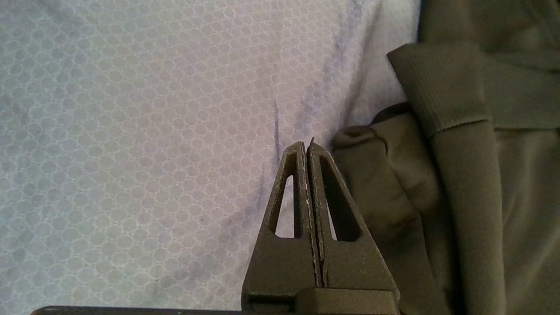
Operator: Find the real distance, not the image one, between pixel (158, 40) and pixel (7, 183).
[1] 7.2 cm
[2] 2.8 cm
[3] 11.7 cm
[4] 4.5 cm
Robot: [3]
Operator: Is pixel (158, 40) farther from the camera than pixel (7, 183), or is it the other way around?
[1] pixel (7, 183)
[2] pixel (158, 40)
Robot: [2]
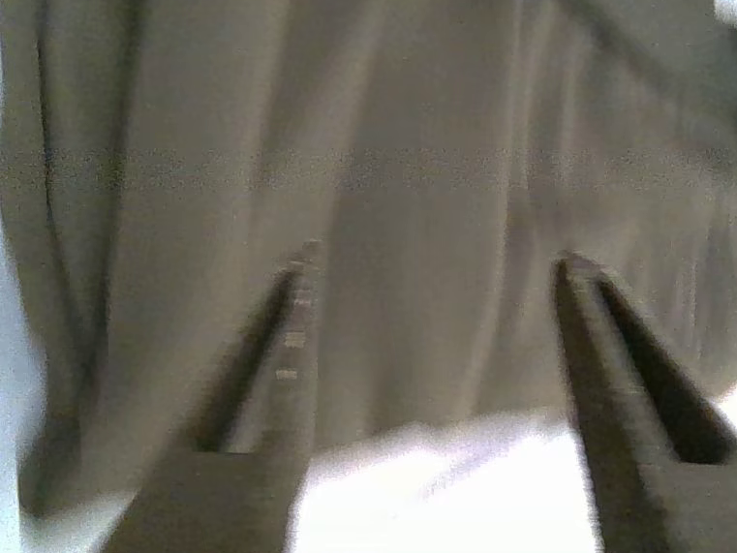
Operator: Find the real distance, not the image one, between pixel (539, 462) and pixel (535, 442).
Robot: 1.7 cm
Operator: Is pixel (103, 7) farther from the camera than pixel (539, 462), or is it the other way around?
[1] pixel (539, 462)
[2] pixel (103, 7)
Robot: [1]
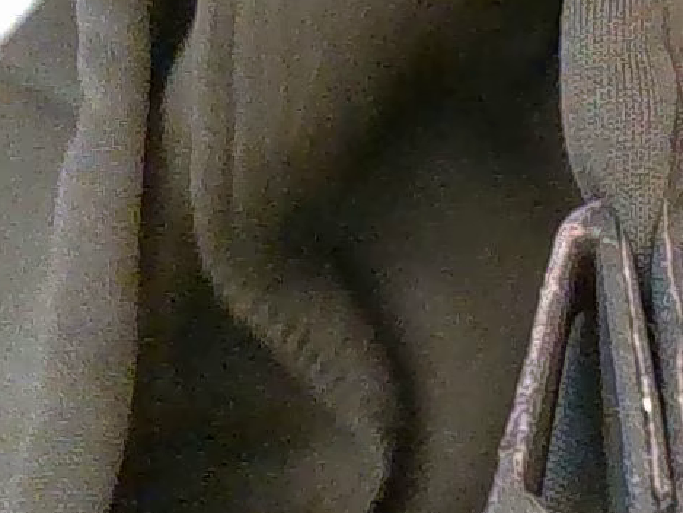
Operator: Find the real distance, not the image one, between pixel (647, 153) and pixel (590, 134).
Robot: 0.8 cm
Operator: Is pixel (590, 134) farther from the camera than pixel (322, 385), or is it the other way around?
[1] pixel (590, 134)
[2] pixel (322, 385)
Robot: [2]
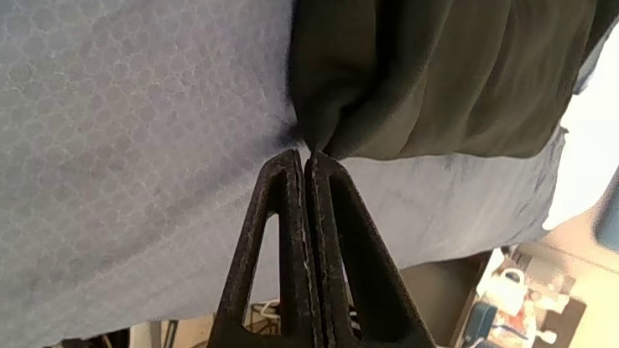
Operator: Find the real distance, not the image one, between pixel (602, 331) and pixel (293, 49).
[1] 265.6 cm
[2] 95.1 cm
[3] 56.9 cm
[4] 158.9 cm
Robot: [4]
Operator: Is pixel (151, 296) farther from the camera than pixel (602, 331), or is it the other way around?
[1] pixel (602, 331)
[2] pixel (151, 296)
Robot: [1]
